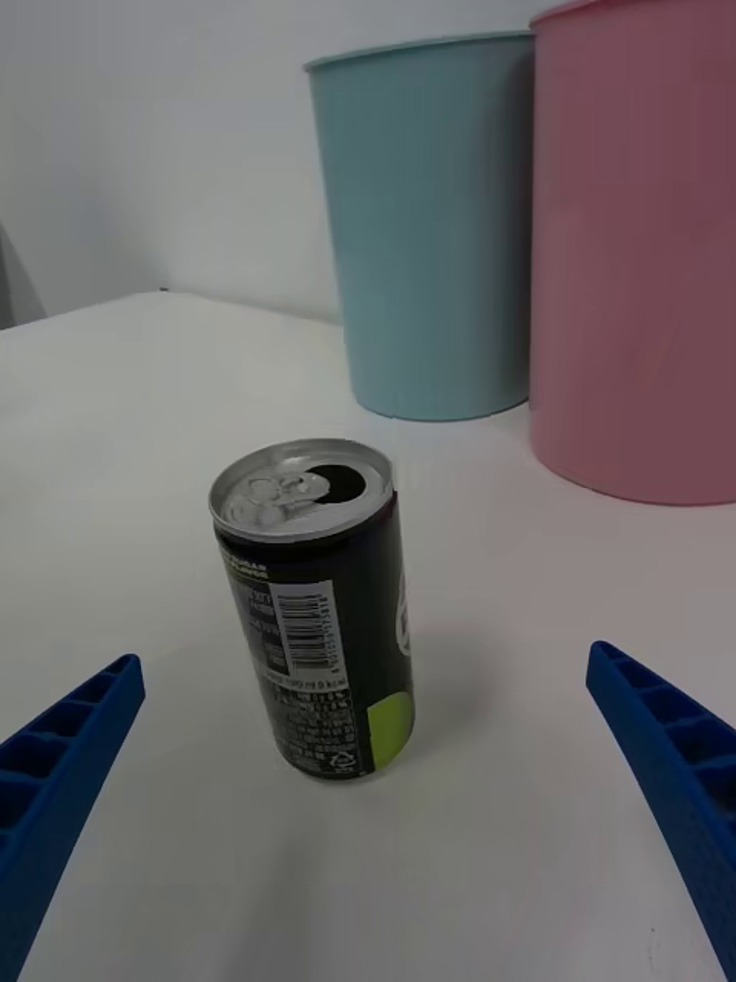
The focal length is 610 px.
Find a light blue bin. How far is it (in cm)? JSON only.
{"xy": [428, 178], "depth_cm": 34.6}
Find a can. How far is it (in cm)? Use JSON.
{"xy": [313, 557], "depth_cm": 15.3}
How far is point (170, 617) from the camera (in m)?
0.28
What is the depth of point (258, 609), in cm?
16.6
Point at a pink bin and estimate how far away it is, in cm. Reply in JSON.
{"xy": [635, 298], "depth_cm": 27.7}
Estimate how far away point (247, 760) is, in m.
0.21
